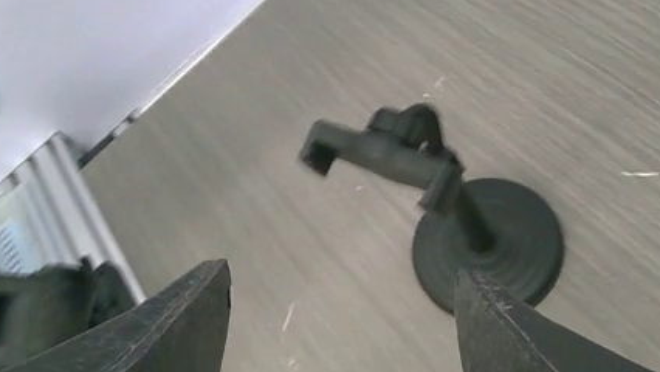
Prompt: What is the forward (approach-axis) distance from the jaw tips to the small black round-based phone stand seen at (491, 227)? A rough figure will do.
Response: About 0.20 m, forward only.

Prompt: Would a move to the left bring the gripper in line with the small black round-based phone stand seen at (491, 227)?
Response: No.

